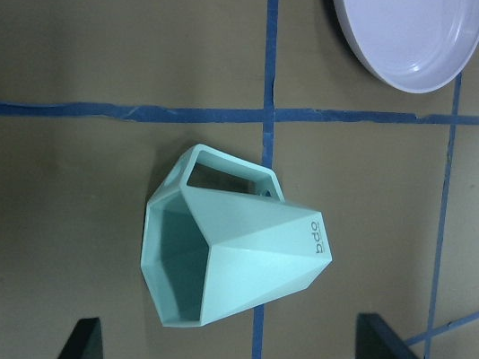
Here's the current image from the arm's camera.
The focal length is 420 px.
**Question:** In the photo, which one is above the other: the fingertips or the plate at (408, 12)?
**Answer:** the plate at (408, 12)

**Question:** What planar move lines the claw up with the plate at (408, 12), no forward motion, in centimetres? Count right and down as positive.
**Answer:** [17.5, -17.7]

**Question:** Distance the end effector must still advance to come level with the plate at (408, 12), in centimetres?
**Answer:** 22.9

